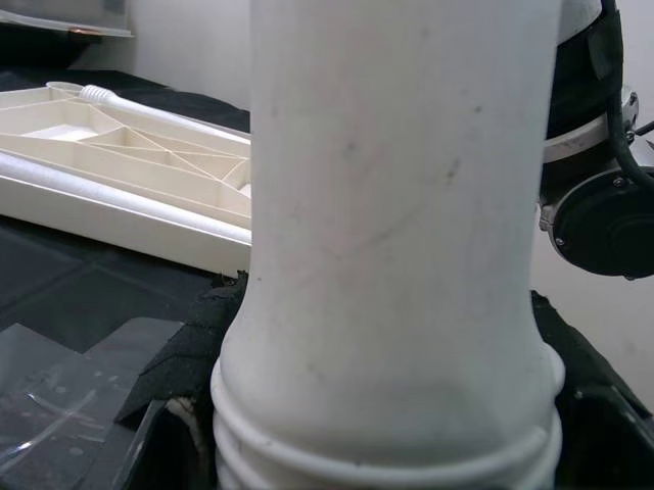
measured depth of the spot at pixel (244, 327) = 6.3 centimetres
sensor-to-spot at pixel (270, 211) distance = 6.3 centimetres
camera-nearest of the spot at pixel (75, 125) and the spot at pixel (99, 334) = The spot at pixel (99, 334)
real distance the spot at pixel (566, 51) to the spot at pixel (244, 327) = 20.0 centimetres
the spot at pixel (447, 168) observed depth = 5.7 centimetres
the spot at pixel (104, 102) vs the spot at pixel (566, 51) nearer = The spot at pixel (566, 51)
